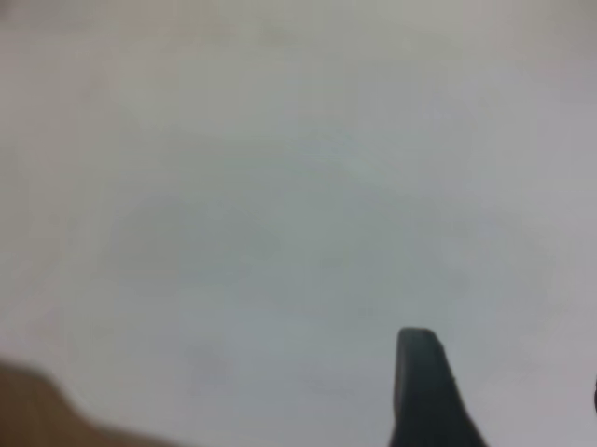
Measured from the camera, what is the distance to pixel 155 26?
582 mm

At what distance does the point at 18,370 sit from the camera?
1.349 feet

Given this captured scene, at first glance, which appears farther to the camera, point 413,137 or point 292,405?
point 413,137

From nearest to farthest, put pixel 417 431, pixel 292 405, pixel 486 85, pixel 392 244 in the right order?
pixel 417 431, pixel 292 405, pixel 392 244, pixel 486 85

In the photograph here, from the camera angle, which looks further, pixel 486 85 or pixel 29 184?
pixel 486 85

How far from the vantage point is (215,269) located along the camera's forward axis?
18.14 inches

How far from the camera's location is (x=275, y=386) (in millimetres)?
419

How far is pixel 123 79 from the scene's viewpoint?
21.51 inches

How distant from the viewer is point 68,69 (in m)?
0.547

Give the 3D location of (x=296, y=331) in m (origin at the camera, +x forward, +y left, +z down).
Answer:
(0.441, -0.002, 0.080)

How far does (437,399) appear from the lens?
9.5cm

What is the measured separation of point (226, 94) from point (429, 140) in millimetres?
199

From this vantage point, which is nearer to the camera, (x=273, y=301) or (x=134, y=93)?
(x=273, y=301)

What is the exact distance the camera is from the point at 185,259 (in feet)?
1.518

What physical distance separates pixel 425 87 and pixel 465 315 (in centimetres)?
24.1

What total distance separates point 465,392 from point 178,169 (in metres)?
0.300

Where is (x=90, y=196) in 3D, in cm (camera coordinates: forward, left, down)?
(48.4, 17.2, -2.7)

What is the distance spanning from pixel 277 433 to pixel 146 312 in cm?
13.4

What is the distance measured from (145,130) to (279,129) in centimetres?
12.2

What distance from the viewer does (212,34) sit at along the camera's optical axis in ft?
1.911

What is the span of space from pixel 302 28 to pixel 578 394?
42.7 centimetres

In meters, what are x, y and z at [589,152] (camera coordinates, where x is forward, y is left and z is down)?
(0.549, -0.283, -0.073)

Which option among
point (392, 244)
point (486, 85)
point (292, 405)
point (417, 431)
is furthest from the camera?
point (486, 85)
